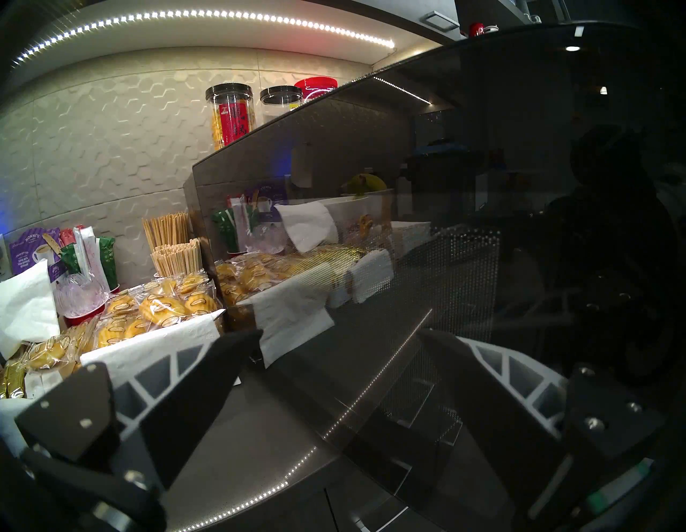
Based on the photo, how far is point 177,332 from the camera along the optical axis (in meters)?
0.308

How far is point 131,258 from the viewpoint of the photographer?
0.577m

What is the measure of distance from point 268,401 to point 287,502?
125 mm

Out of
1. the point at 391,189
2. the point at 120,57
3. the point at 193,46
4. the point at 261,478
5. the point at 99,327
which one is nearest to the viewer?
the point at 391,189

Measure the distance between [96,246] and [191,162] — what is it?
0.299 m

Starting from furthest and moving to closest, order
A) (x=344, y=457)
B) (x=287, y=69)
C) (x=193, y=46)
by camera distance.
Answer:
(x=287, y=69) → (x=193, y=46) → (x=344, y=457)

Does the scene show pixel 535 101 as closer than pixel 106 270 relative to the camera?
Yes

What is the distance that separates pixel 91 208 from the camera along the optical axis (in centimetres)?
50.6

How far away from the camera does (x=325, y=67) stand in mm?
760

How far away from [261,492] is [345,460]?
90 mm

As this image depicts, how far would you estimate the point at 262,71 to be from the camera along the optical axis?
2.176ft

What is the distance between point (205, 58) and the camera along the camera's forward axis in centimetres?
57.5

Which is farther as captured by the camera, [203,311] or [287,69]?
[287,69]

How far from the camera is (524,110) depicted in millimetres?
86

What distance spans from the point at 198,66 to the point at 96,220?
454 mm

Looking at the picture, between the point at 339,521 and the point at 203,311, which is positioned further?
the point at 203,311

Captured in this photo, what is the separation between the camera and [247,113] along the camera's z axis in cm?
49.5

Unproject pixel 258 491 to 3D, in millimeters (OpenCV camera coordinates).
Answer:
(-78, 214, 212)

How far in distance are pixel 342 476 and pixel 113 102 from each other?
33.22 inches

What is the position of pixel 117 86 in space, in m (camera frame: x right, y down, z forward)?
(-0.527, -0.420, 0.476)

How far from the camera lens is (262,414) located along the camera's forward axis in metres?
0.304

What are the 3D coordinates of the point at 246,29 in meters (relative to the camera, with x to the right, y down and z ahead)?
(-0.225, -0.563, 0.524)

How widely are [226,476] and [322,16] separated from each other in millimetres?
838
